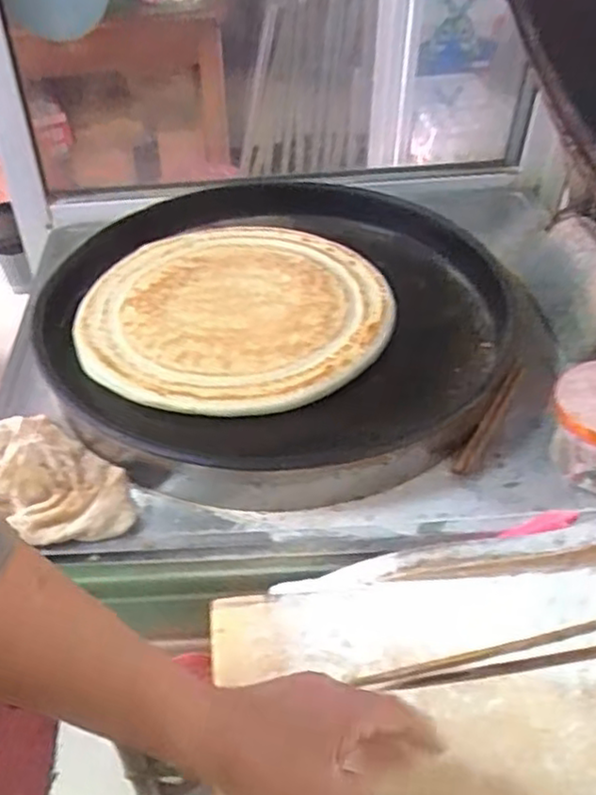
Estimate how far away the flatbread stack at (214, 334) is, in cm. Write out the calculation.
Opposite edges: (72, 324), (395, 324)
Real size ≈ 40.0 cm
Size in pixels = 395 − 72 = 323 px
Focal length ≈ 690 px
Distance = focal length × real size ÷ size in pixels = 690 × 40.0 ÷ 323 = 85.4 cm
